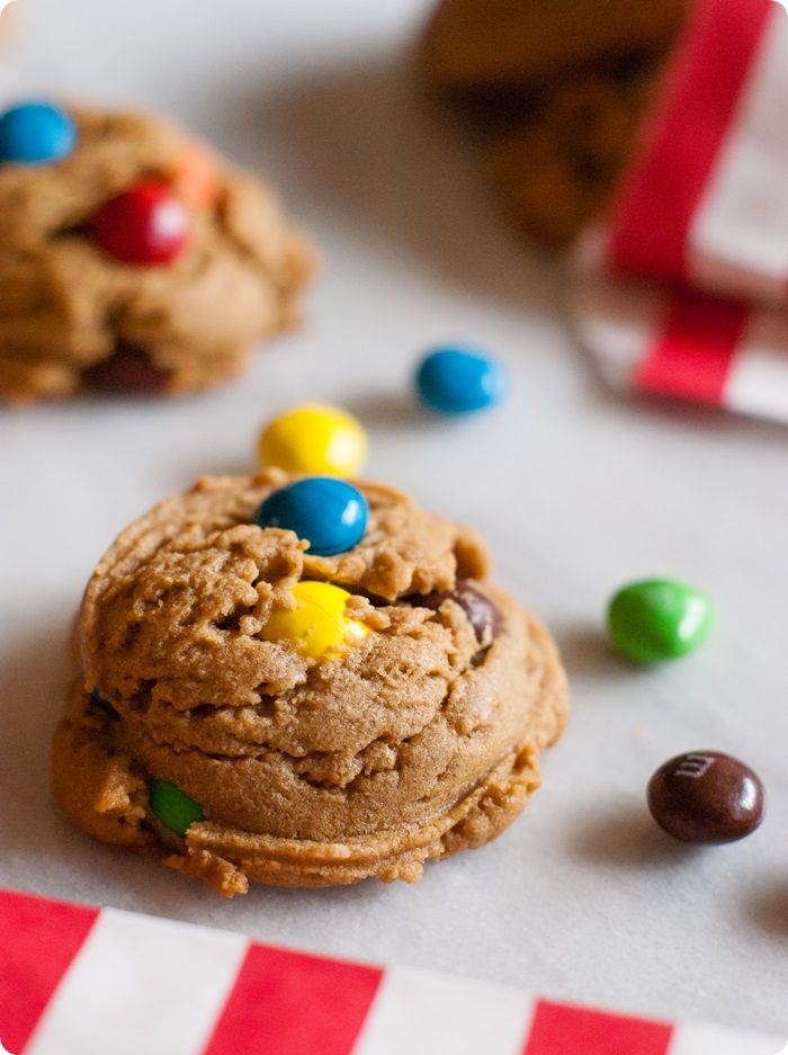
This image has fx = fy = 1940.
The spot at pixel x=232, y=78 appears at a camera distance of 37.0 centimetres.
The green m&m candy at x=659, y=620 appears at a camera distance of 25.9 centimetres.
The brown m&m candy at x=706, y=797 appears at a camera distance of 23.4 centimetres.
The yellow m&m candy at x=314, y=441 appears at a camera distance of 28.3 centimetres.
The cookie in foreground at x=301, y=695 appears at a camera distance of 23.0 centimetres.
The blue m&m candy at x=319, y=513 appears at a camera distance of 24.3 centimetres.
